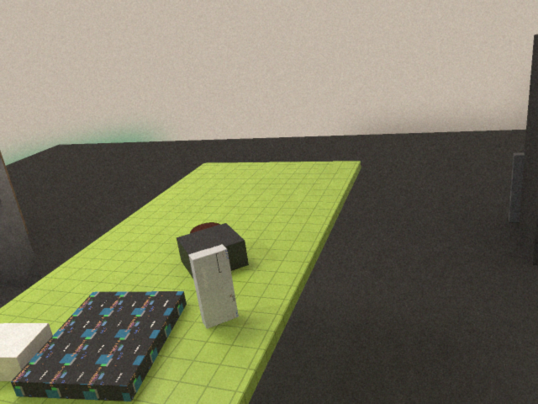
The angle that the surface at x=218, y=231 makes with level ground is 0°.
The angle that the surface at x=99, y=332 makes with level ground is 0°.
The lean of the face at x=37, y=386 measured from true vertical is 2°.
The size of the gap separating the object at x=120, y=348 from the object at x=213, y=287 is 51 mm.
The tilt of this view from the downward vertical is 68°.
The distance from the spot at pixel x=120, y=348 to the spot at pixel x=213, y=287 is 182 mm.
